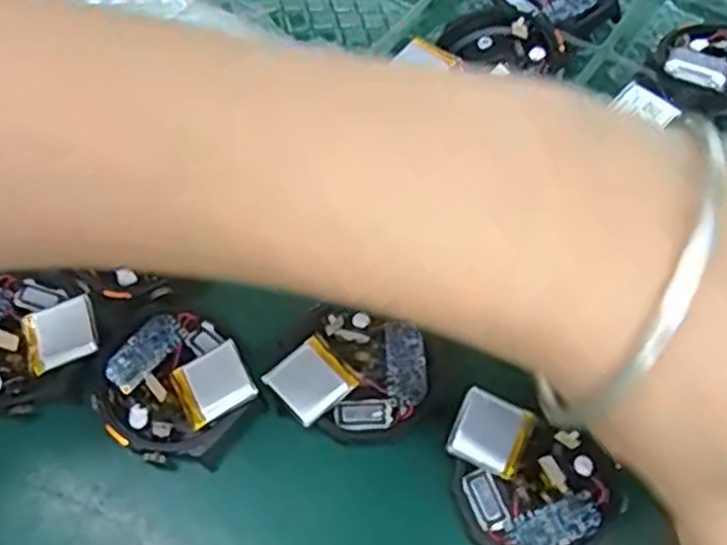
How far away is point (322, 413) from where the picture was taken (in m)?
0.23

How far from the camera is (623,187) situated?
0.13 m

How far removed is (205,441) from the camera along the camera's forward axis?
0.23m

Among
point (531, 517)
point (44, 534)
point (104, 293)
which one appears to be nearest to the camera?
point (531, 517)

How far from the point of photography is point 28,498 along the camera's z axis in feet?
1.08

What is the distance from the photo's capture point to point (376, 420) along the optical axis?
240 mm

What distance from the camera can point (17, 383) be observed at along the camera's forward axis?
240 mm

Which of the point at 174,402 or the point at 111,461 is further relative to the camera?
the point at 111,461

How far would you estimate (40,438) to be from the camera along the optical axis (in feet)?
1.06

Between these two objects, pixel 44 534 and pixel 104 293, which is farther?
pixel 44 534

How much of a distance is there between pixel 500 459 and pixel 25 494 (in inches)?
8.56

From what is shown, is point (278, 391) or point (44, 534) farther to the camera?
point (44, 534)

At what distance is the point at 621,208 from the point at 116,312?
17.7 centimetres

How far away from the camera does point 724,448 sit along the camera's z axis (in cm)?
14.0

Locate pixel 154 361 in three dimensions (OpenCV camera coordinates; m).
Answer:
(-0.068, 0.029, 0.246)

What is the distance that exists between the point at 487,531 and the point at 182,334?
11.4cm

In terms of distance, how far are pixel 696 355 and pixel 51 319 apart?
195 mm

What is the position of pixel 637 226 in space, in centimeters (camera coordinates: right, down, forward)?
(4.5, -0.8, 12.9)

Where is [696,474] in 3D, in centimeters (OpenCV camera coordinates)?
(6.3, 3.8, 14.8)

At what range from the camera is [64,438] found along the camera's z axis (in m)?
0.33

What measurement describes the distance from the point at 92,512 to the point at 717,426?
285mm

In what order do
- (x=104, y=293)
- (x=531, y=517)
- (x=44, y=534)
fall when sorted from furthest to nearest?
1. (x=44, y=534)
2. (x=104, y=293)
3. (x=531, y=517)
